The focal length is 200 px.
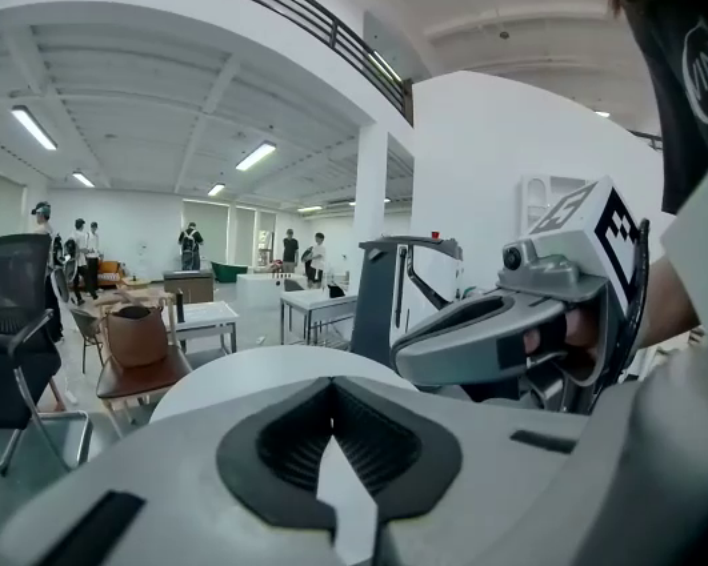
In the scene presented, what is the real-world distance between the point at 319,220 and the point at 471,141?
4.341 metres

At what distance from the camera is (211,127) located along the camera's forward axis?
1.922 m

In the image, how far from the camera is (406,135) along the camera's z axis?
2.316m

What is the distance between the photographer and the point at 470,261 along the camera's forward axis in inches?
88.31

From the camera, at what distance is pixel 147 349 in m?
0.540

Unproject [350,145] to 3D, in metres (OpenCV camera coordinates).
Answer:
(-0.014, -2.076, 2.685)

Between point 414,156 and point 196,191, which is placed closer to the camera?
point 414,156

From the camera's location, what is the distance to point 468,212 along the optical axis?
220.5 centimetres

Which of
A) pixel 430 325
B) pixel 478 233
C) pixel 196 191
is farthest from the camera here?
pixel 196 191

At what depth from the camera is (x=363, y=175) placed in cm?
200.1

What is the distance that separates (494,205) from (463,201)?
36.4 cm

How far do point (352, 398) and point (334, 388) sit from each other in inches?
0.56

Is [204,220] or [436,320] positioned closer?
[436,320]

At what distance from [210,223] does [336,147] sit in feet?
12.846

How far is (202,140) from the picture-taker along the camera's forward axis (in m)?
2.197

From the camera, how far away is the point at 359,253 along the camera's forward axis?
205.3 centimetres

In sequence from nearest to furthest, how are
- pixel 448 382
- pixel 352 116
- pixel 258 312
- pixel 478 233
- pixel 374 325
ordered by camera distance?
pixel 448 382
pixel 374 325
pixel 352 116
pixel 478 233
pixel 258 312

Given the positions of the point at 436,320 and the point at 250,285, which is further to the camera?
the point at 250,285

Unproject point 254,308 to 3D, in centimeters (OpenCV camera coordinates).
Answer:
(-192.9, 50.6, 358.7)

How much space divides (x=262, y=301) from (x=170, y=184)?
13.249 feet

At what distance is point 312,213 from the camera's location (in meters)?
5.313

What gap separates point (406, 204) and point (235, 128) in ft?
13.726

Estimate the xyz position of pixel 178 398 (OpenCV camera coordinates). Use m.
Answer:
(-0.315, 0.220, 0.257)
